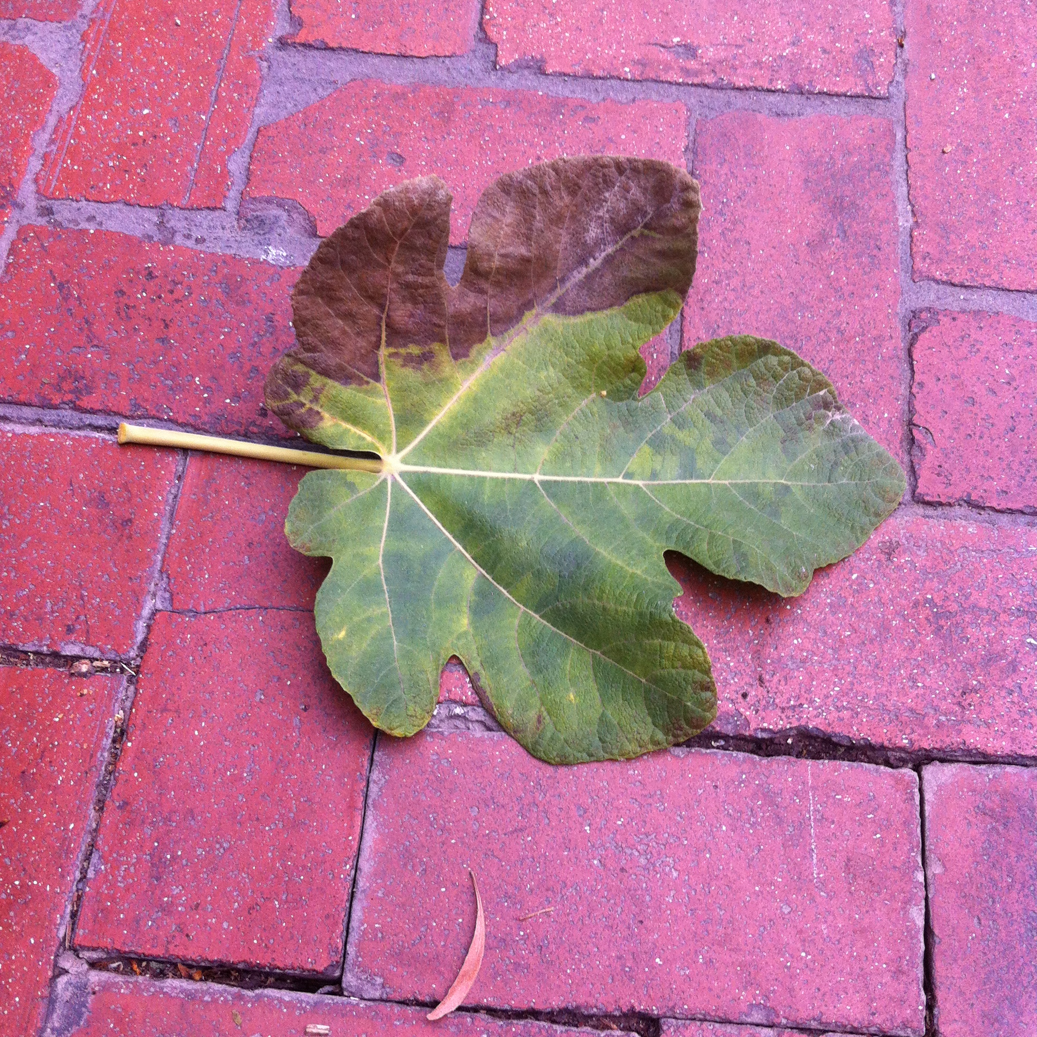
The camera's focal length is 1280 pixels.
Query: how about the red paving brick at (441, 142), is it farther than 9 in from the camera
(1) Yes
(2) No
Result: 1
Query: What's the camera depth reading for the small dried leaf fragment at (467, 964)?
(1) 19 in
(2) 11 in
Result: 1
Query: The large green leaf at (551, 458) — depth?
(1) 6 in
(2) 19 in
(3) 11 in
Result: 2
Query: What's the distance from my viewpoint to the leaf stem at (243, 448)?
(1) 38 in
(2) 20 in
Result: 2
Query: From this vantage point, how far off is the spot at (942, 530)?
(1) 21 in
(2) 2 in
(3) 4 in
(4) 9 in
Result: 1
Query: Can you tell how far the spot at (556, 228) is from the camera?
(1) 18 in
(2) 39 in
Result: 1
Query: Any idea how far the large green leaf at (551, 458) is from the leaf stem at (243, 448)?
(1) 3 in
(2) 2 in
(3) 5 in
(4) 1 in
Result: 3
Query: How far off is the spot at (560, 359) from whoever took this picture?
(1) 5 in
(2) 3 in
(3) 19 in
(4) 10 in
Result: 3
